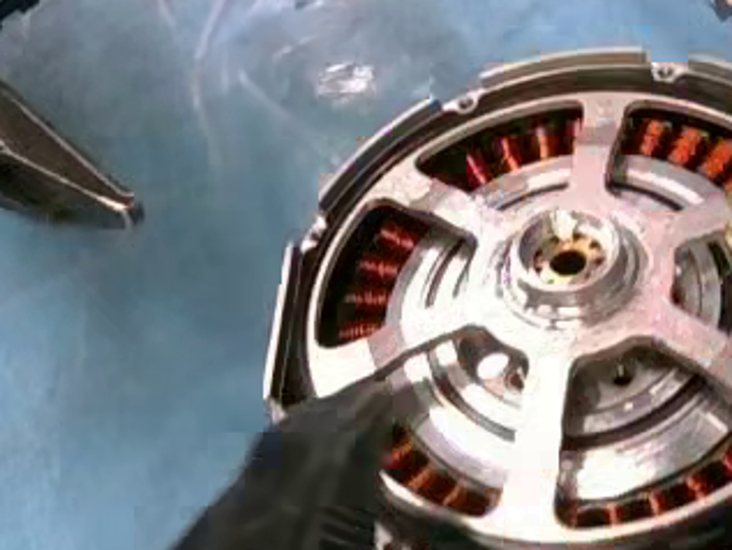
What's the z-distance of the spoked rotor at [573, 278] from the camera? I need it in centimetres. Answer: Roughly 12.6 centimetres
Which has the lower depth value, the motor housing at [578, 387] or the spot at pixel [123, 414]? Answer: The motor housing at [578, 387]
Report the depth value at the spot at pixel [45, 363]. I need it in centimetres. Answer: Roughly 20.1 centimetres
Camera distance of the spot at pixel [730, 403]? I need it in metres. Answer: Roughly 0.114 metres
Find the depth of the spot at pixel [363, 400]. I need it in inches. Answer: Roughly 3.8 inches
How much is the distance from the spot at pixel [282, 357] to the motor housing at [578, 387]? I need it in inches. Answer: Roughly 1.9 inches
